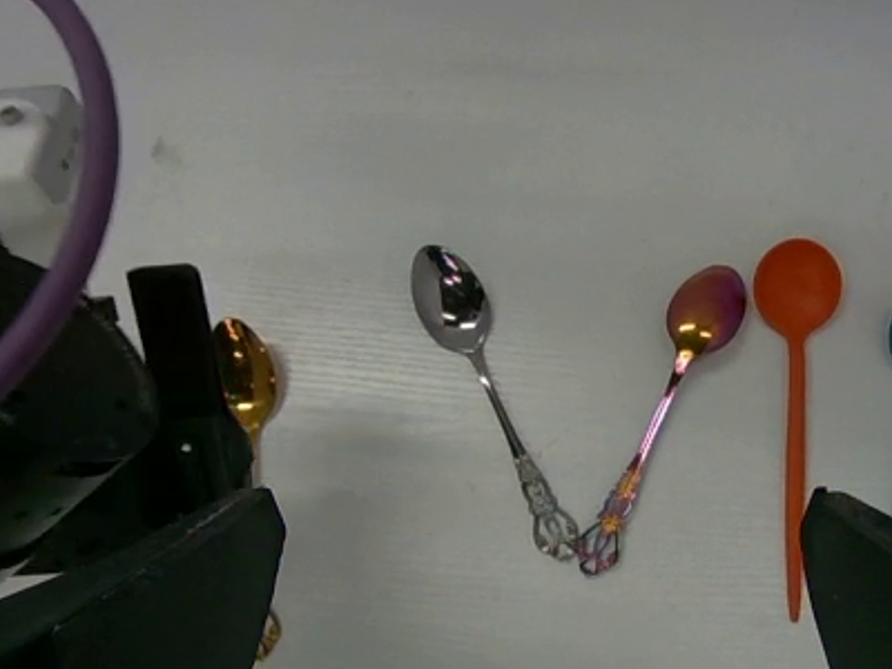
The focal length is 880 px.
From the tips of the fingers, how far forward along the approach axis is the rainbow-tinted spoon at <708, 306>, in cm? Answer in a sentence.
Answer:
Along where the gripper points, the separation between its tips and the rainbow-tinted spoon at <708, 306> is 21.6 cm.
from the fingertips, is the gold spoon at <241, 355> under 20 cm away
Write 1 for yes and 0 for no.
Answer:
0
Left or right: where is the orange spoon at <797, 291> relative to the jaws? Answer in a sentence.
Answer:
Compared with the jaws, the orange spoon at <797, 291> is off to the right.
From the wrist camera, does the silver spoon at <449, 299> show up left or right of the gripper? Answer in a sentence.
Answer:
The side of the gripper that the silver spoon at <449, 299> is on is the left.
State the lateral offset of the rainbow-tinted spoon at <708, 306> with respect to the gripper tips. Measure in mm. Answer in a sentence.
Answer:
To be in line with the rainbow-tinted spoon at <708, 306>, the fingertips should slide 79 mm right.
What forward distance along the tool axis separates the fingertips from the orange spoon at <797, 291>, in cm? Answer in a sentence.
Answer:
Ignoring sideways offset, the orange spoon at <797, 291> is ahead of the fingertips along the approach axis by 22.2 cm.
